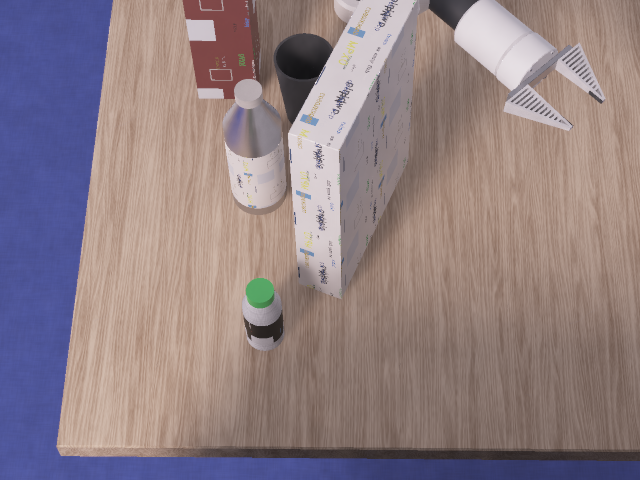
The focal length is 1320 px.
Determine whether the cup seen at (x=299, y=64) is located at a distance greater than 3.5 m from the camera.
No.
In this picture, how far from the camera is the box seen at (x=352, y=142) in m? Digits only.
1.28
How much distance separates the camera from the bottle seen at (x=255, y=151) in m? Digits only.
1.45
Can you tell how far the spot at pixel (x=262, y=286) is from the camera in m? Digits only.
1.39
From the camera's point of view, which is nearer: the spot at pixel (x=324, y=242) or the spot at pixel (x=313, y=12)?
spot at pixel (x=324, y=242)
